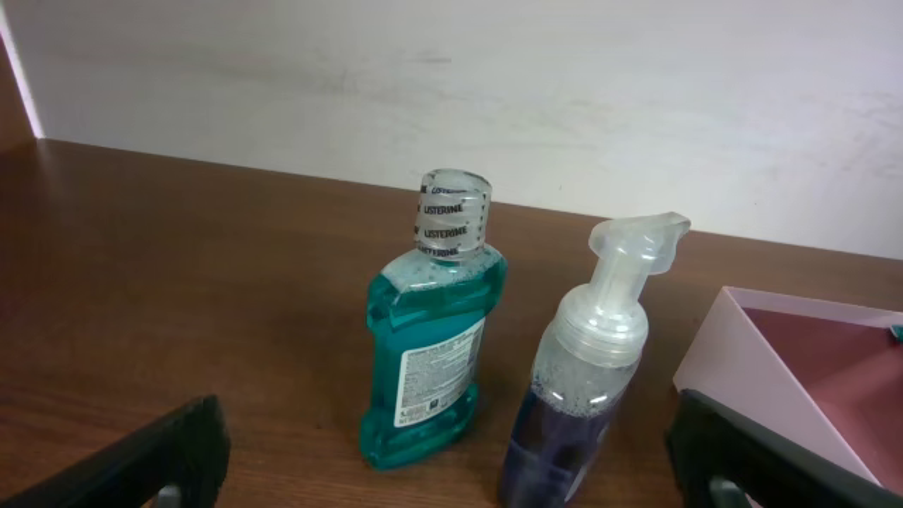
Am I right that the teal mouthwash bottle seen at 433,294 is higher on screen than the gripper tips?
Yes.
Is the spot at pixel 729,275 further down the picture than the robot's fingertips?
No.
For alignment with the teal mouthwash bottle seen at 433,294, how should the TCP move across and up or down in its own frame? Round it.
1cm left, 3cm down.
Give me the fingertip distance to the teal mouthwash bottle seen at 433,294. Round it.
11cm.
